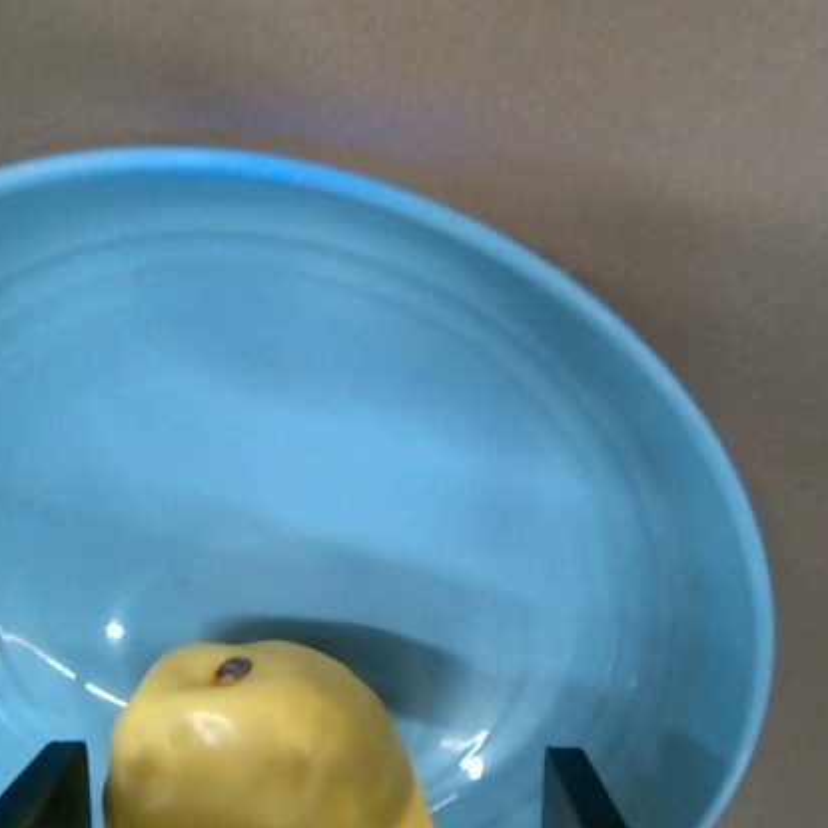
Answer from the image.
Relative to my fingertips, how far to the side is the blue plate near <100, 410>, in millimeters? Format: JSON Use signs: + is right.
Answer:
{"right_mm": -40}
